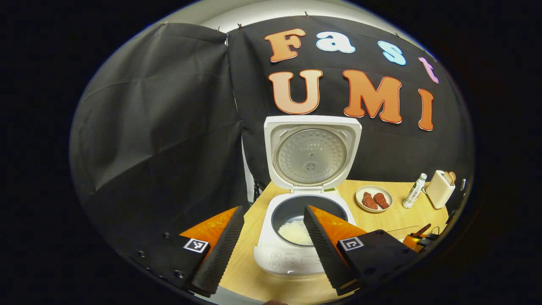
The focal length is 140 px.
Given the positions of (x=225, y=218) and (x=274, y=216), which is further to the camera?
(x=274, y=216)

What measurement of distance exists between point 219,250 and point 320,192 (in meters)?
0.41

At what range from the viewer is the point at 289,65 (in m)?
0.68

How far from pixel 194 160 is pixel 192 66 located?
24.64 inches

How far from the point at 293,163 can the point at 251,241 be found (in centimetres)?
34.8

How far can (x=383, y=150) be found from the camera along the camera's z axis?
595 millimetres

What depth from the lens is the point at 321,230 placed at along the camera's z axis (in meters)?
0.09

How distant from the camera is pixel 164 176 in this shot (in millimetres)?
468

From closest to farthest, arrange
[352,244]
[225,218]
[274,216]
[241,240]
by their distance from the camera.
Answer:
[352,244] → [225,218] → [274,216] → [241,240]

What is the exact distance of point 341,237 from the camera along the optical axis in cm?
7.4

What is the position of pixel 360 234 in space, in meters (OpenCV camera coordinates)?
(0.070, 0.071, 0.072)

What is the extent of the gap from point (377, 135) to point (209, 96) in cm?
102.5

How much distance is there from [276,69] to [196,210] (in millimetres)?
1119

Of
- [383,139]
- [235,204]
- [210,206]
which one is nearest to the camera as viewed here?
[383,139]

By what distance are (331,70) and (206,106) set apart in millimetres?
768

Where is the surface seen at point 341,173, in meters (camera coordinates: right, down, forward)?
(0.202, 0.062, 0.346)

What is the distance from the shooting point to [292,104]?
78.1 cm

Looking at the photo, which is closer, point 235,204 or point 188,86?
point 188,86

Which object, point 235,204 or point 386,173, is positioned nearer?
point 386,173

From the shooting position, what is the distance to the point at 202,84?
624 mm

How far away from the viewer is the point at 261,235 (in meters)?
0.27

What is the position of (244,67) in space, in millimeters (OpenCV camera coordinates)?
(-199, -745, 801)

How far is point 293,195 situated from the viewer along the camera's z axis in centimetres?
41.5
